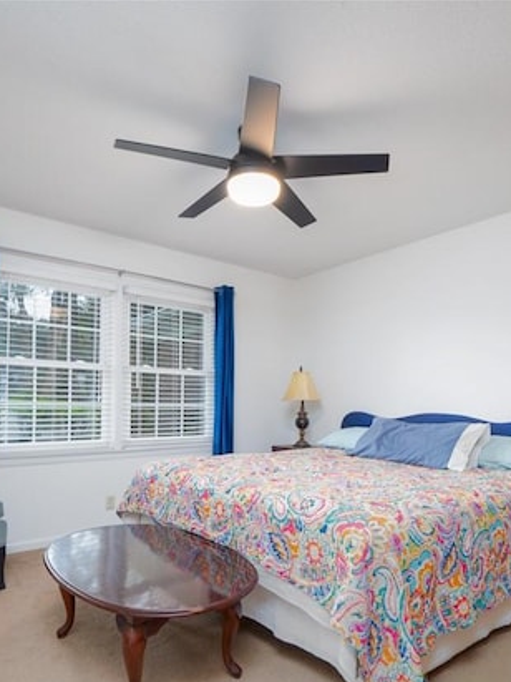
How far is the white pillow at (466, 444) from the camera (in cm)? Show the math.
Opposite edges: (480, 423), (458, 471)
Real size ≈ 33.6 cm
Apparent size = sqrt((480 - 458)^2 + (471 - 423)^2) = 53 px
Focal length ≈ 450 px
Distance = focal length * real size / apparent size = 450 * 33.6 / 53 = 285.3 cm
